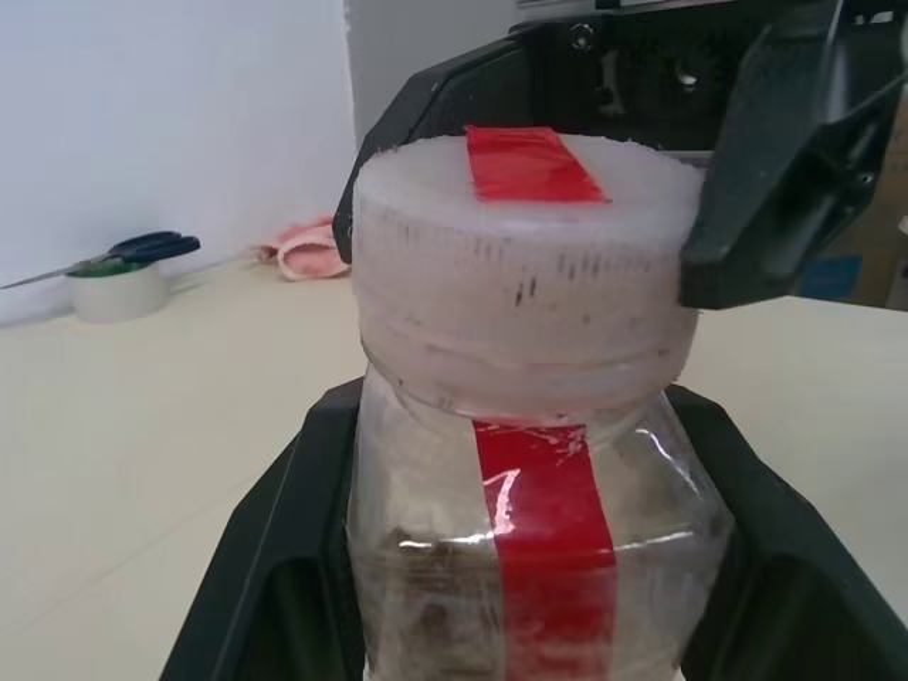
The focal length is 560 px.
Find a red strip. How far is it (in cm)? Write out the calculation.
Position in the image: (554, 538)
Endpoints: (498, 556), (612, 541)
Size in pixels = sqrt((612 - 498)**2 + (556 - 541)**2) = 115 px
Real size ~ 1.1 cm
Depth = focal length * real size / size in pixels = 560 * 1.1 / 115 = 5.4 cm
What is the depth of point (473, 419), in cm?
6.0
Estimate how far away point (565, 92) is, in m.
0.124
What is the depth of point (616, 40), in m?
0.117
